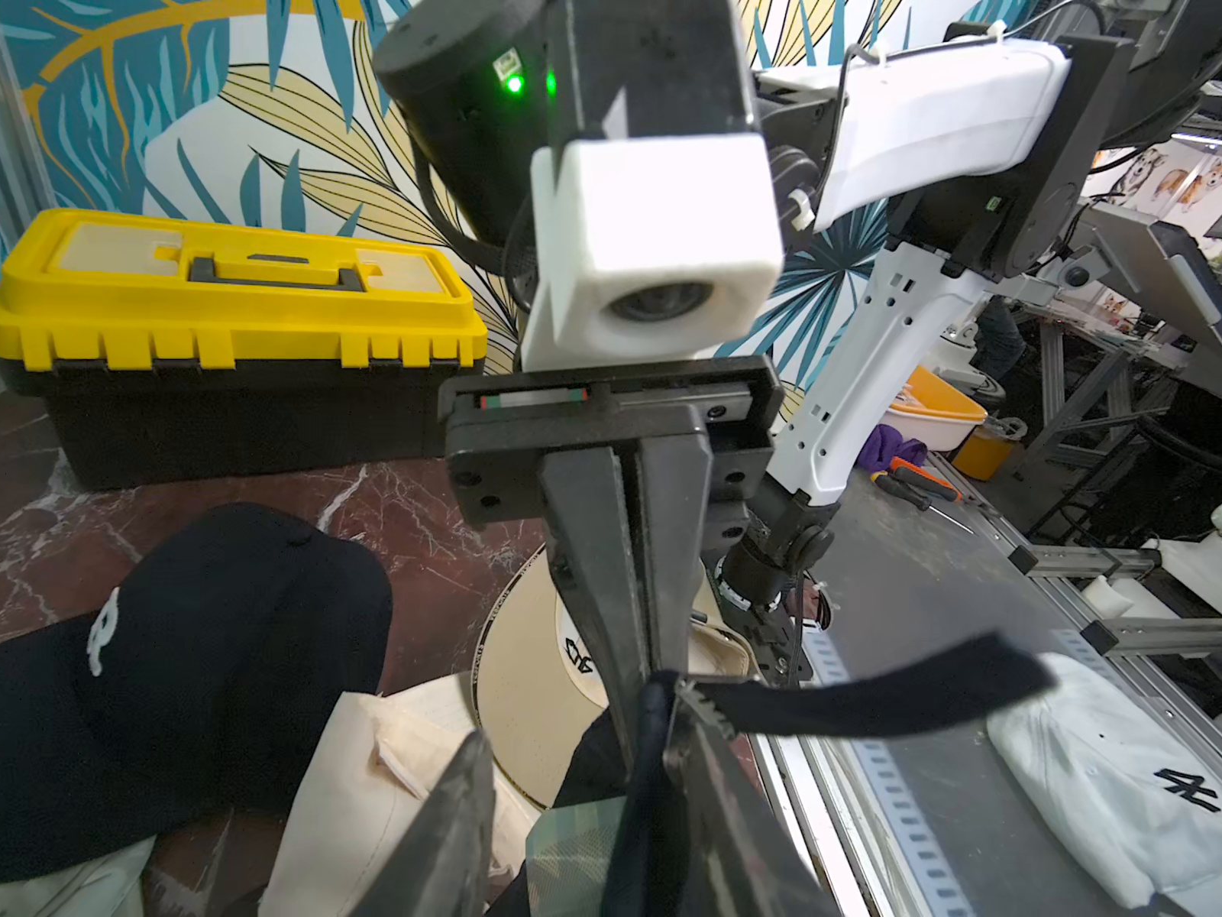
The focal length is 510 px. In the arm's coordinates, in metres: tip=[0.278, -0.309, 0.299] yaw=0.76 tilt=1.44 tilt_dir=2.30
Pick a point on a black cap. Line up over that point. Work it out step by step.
Black cap: at (118, 675)
Spot straight below the gripper: (538, 868)
Offset right in the picture: about -0.214 m
Offset up in the picture: about 0.117 m
Picture right, in the arm's axes = (cos(yaw), sin(yaw)) = (cos(0.76), sin(0.76)) = (0.725, 0.689)
Picture up, in the arm's axes = (-sin(yaw), cos(yaw)) = (-0.689, 0.725)
Move = offset right * picture right + offset up * picture up = -0.214 * (0.725, 0.689) + 0.117 * (-0.689, 0.725) = (-0.236, -0.063) m
Target = tip + move = (0.278, -0.309) + (-0.236, -0.063) = (0.042, -0.372) m
Distance to move = sqrt((-0.236)^2 + (-0.063)^2) = 0.244 m
Already lined up (within 0.02 m)? 0.244 >= 0.02, so no
